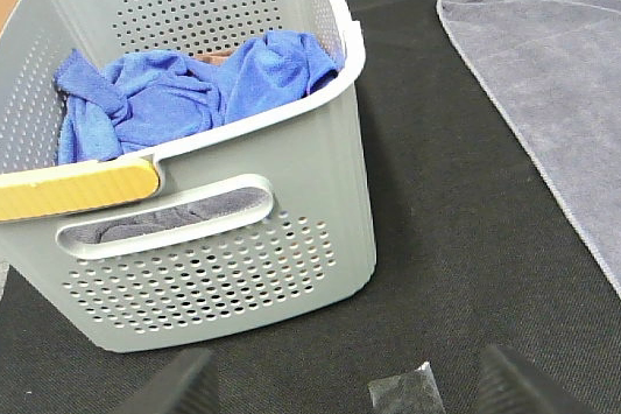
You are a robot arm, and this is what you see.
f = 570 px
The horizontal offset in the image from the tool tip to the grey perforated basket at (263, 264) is 51 mm left.
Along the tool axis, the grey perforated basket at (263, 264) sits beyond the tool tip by 246 mm.
